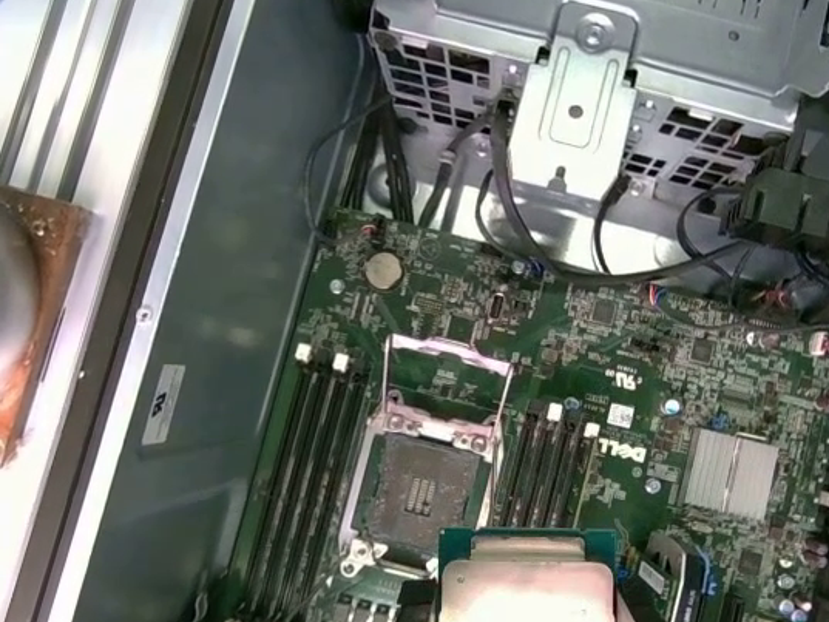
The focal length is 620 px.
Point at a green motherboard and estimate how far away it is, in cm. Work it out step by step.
Pixel: (642, 425)
Opposite edges: (271, 416), (812, 554)
Size in the image = √((812 − 271)² + (554 − 416)²) = 558 px
True size ≈ 30.2 cm
Distance from the camera = focal length × true size / size in the image = 620 × 30.2 / 558 = 33.6 cm
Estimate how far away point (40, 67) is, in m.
0.37
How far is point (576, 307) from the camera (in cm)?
34.0
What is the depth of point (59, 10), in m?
0.37
